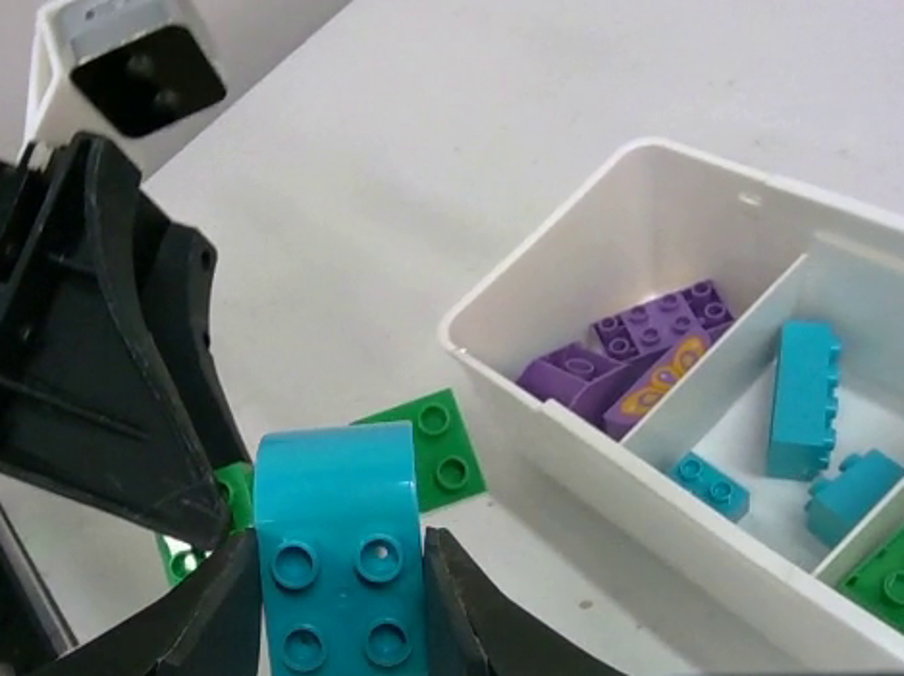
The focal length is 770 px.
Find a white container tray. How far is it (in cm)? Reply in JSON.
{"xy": [669, 216], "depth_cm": 36.8}
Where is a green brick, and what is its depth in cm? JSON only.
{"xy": [448, 467], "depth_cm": 22.4}
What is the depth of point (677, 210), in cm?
36.2
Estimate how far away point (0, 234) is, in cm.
22.0
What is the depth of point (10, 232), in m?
0.222
